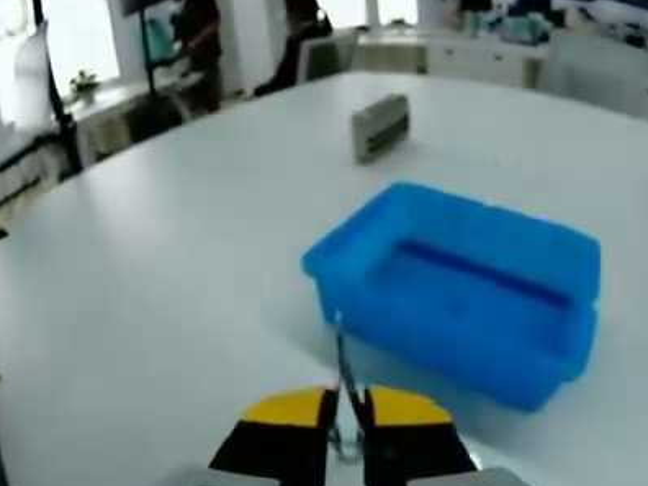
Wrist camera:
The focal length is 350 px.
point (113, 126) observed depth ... 2502 millimetres
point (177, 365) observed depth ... 213 millimetres
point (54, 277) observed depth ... 310 millimetres
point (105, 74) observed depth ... 3465 millimetres
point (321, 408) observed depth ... 90 millimetres
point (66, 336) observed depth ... 237 millimetres
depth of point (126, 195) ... 461 millimetres
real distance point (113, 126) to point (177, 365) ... 3064 millimetres
